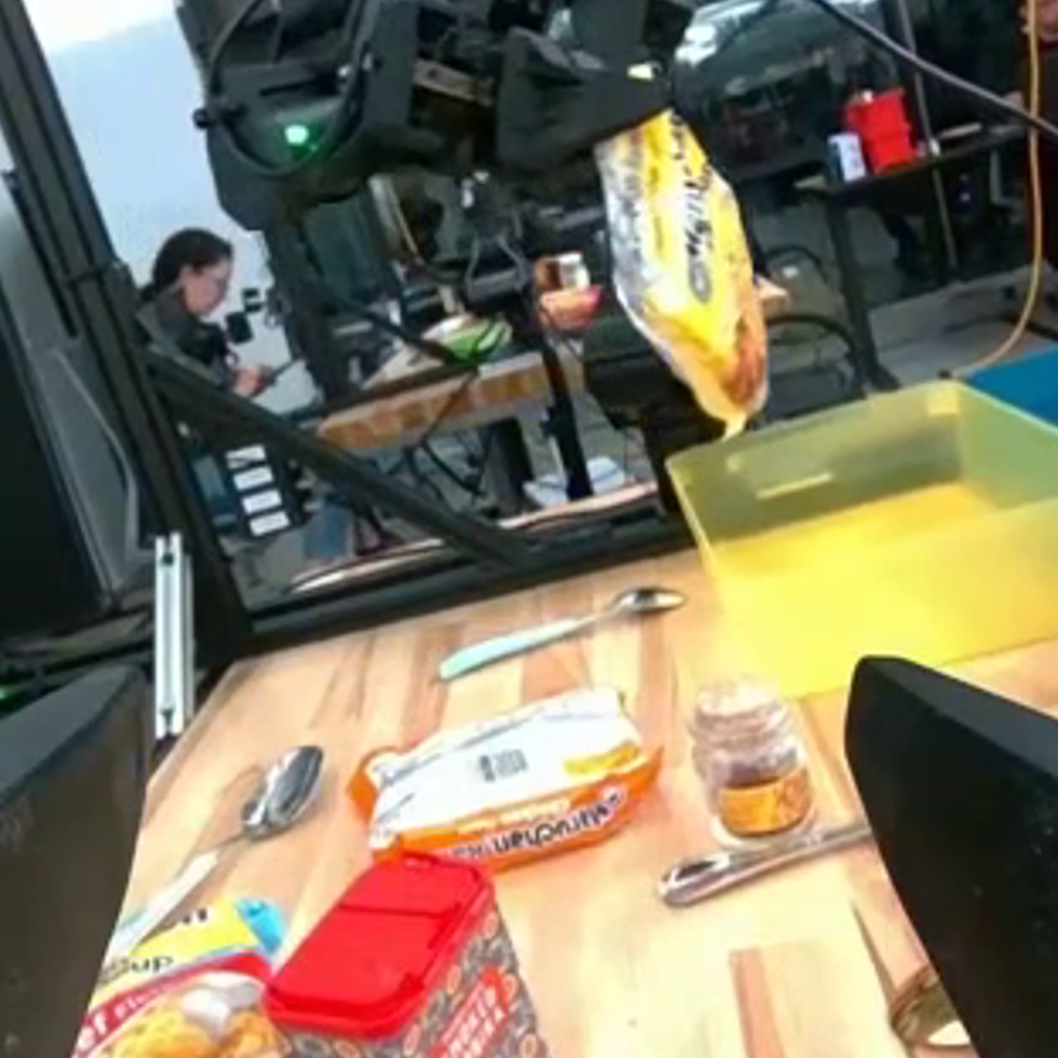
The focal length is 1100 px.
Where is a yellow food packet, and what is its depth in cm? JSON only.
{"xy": [676, 256], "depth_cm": 49.1}
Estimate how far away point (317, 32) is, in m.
0.553
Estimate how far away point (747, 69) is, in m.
3.919
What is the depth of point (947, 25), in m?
3.725
